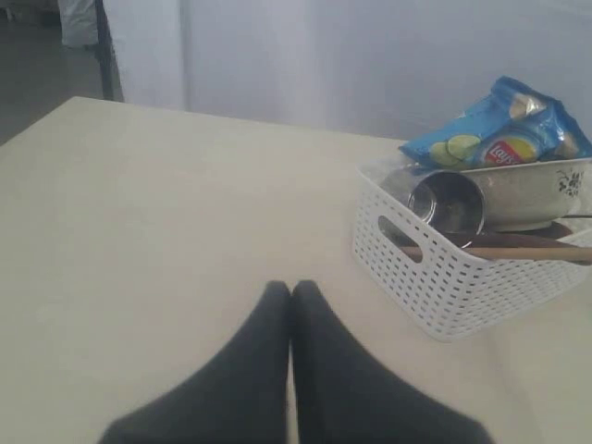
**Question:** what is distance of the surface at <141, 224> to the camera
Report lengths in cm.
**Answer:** Relative to the camera, the surface at <141, 224> sits at a depth of 43.8 centimetres.

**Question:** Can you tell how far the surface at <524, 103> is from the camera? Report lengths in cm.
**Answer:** The surface at <524, 103> has a depth from the camera of 38.5 centimetres.

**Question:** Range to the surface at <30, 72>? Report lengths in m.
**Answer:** The surface at <30, 72> sits 2.807 metres from the camera.

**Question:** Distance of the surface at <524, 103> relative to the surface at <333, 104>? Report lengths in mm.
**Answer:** Measured point to point, the surface at <333, 104> and the surface at <524, 103> are 544 millimetres apart.

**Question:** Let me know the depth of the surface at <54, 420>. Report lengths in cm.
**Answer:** The surface at <54, 420> sits 26.8 centimetres from the camera.

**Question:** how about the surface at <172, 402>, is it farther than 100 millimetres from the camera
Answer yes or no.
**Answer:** No

